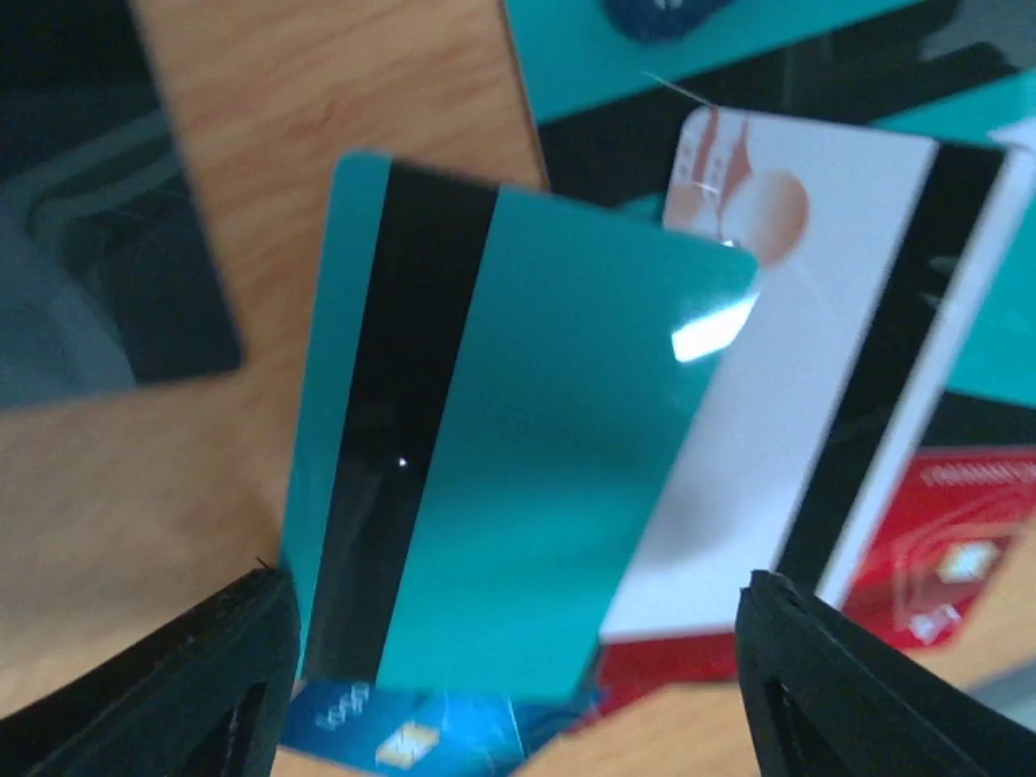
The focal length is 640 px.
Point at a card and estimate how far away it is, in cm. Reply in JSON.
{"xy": [515, 347], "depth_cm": 8.3}
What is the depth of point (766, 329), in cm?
8.9
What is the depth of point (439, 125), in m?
0.070
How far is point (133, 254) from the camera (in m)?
0.070
